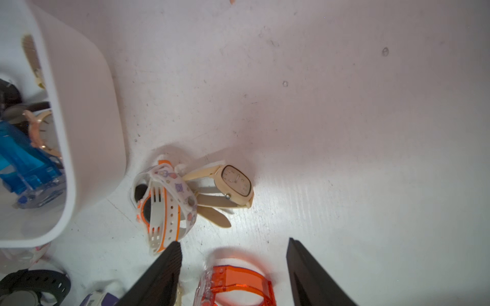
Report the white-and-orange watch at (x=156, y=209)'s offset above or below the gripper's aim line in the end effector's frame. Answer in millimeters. down 21 mm
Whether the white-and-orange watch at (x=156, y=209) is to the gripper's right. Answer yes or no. no
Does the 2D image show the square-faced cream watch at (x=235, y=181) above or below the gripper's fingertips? above
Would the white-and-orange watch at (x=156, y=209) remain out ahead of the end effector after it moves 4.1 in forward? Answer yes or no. no
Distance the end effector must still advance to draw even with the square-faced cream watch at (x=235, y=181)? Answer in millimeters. 55 mm
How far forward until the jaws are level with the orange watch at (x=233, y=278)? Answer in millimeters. 30 mm
